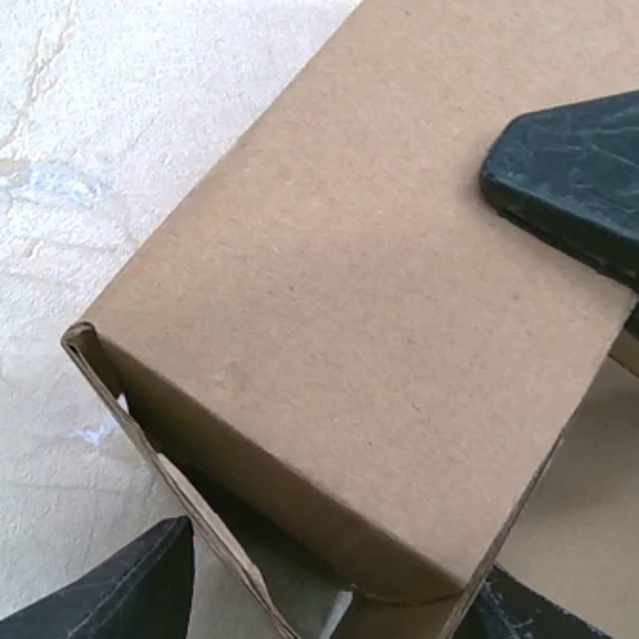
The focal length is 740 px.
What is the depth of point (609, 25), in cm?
11.6
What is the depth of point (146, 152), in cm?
22.1
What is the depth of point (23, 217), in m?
0.201
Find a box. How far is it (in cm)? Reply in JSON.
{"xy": [332, 344], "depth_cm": 9.9}
